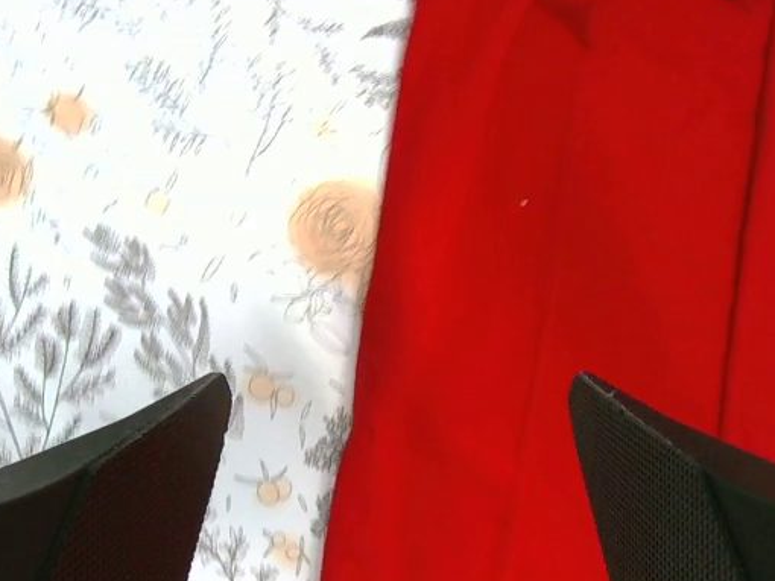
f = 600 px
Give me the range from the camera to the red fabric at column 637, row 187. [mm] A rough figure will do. 280
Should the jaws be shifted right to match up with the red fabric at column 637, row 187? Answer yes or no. Yes
